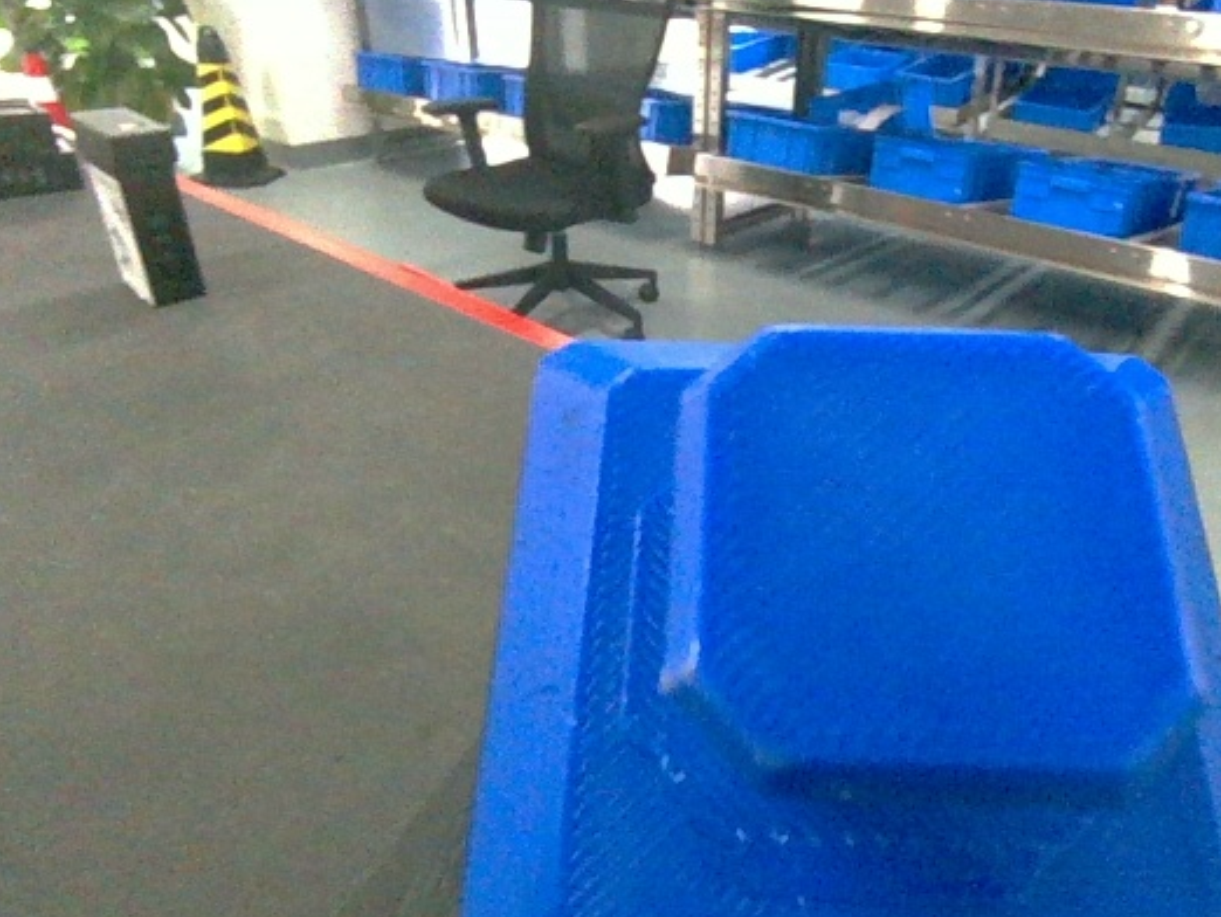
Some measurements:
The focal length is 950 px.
What's the overall length of the black box near (143, 202) in centimeters? 15.3
Camera distance of the black box near (143, 202) in centimeters? 72.6
